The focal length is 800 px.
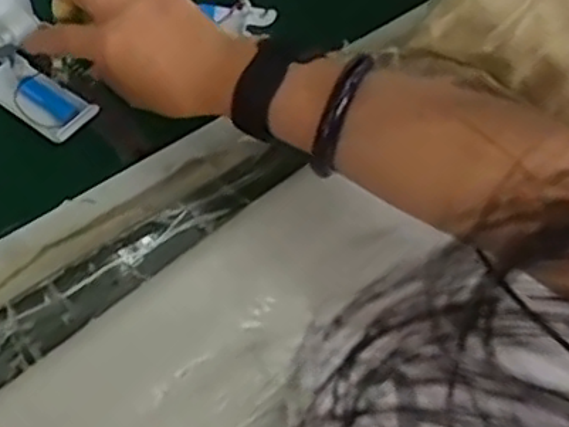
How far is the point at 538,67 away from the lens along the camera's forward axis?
0.479 m

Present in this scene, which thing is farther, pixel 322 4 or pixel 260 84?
pixel 322 4

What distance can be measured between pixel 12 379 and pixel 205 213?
0.518 feet

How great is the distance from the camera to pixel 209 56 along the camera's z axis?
470mm

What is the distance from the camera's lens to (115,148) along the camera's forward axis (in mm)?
544

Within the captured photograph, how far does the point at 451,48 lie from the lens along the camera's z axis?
1.659 feet

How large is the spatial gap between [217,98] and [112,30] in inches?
3.17

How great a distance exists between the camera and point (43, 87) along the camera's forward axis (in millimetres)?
540

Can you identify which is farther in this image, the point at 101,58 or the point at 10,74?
the point at 10,74

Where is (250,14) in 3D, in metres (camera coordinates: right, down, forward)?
(-0.026, -0.154, 0.621)

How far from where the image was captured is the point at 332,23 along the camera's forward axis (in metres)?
0.742

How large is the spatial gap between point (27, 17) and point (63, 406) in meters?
0.265

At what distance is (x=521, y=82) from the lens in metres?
0.489

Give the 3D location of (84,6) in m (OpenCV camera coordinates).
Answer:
(-0.126, -0.133, 0.493)

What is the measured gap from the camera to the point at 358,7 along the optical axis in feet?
2.341

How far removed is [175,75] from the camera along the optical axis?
1.543 ft

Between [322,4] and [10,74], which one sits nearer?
[10,74]

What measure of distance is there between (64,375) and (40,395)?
1.8cm

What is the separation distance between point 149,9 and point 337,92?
0.131 metres

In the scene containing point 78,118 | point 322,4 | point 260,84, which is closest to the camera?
point 260,84

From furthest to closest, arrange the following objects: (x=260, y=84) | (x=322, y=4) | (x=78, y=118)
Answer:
(x=322, y=4) > (x=78, y=118) > (x=260, y=84)

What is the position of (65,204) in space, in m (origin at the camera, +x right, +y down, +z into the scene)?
(-0.141, -0.005, 0.507)

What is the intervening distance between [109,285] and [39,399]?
0.270 feet
